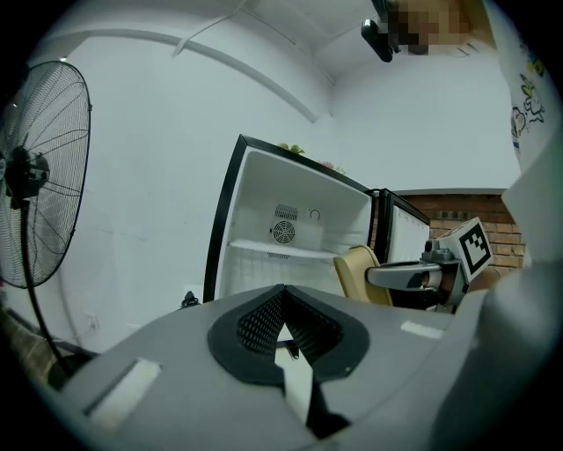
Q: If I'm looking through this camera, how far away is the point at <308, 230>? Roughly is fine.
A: Close to 0.51 metres.
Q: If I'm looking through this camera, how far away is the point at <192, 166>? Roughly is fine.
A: Close to 0.54 metres.
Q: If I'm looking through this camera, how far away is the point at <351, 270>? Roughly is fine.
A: Close to 0.19 metres.
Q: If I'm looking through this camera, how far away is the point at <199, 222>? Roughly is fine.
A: Close to 0.57 metres.
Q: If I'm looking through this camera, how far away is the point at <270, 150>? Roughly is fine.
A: Close to 0.25 metres.
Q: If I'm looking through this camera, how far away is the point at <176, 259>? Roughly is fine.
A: Close to 0.51 metres.
